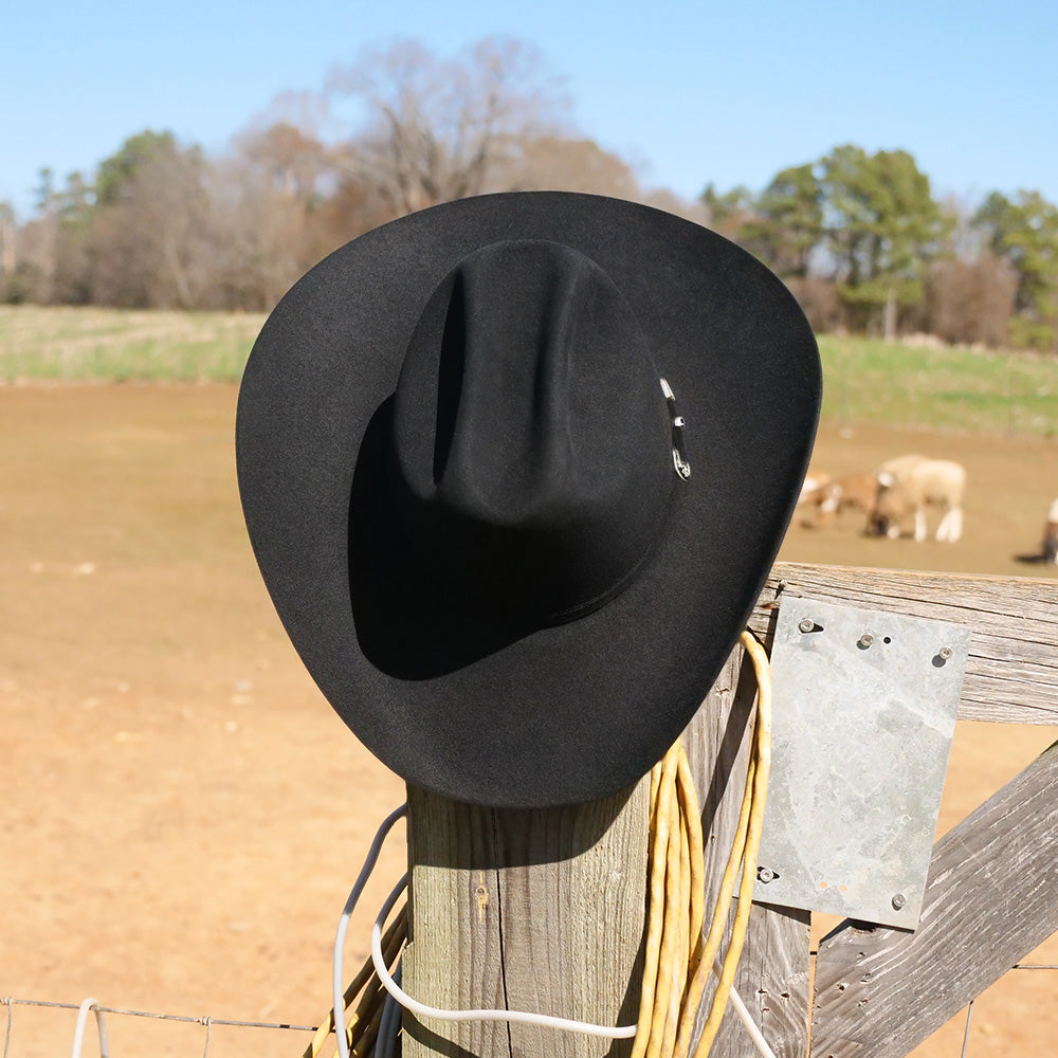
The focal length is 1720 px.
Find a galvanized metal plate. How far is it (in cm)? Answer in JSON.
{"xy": [858, 758], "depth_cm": 106.9}
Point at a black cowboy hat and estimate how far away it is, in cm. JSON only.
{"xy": [524, 484], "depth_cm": 93.3}
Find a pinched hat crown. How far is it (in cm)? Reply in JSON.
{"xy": [529, 437], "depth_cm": 93.7}
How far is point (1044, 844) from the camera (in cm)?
111.8
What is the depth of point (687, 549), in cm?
99.7
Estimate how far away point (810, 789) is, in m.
1.074
